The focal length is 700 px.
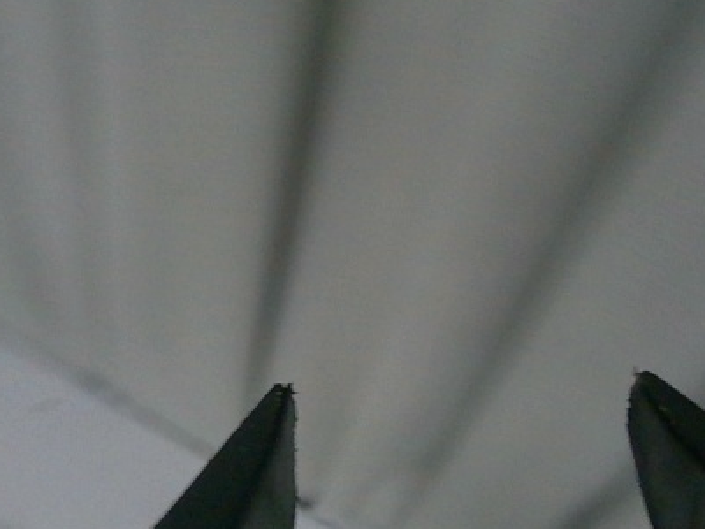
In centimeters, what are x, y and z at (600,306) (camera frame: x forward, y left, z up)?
(25.5, -9.1, -1.5)

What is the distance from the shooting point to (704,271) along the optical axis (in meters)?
0.225

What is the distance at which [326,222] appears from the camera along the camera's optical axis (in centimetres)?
28.5

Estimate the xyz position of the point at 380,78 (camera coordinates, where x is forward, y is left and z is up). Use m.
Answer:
(0.235, -0.010, 0.063)

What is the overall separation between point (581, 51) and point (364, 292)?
145mm

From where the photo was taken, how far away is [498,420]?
12.72 inches

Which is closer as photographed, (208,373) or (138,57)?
(138,57)

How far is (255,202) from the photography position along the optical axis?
0.304 metres

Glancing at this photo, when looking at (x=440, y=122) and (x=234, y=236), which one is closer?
(x=440, y=122)

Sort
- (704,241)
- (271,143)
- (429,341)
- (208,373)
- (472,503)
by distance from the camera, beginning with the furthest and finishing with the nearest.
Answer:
(208,373)
(472,503)
(429,341)
(271,143)
(704,241)

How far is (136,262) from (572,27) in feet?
0.831

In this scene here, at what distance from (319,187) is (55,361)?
1.049ft

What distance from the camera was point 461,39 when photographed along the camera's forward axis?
0.213m

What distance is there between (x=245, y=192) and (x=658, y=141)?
0.554 feet

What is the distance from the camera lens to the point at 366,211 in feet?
0.905

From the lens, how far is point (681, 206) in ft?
0.708

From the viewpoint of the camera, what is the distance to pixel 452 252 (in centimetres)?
26.4

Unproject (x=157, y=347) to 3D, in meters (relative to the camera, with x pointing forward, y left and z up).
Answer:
(0.417, 0.114, -0.048)

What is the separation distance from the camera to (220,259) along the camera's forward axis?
0.338m

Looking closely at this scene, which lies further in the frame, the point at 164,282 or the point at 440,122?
the point at 164,282

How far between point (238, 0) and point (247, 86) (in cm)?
3.4

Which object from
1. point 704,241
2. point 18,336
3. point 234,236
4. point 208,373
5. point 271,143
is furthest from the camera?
point 18,336

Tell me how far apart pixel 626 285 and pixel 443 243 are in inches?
2.64
